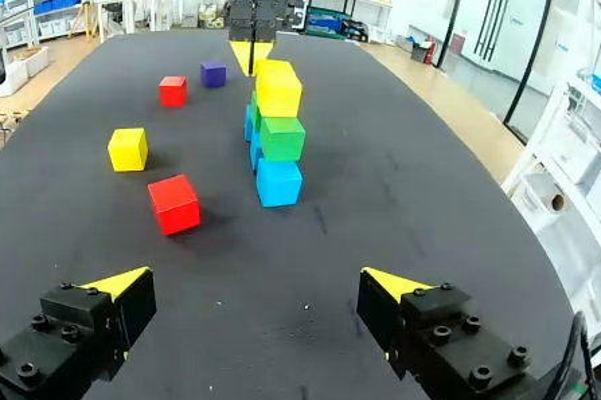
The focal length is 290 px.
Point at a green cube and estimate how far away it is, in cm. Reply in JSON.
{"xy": [283, 134], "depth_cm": 21.9}
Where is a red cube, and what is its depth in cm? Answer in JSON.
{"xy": [172, 195], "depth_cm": 19.6}
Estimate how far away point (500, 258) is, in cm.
20.9
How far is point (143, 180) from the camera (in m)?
0.24
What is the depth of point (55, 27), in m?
3.03
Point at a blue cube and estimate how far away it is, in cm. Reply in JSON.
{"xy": [277, 181], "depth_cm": 22.3}
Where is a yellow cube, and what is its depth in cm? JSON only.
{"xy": [128, 145], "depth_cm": 23.3}
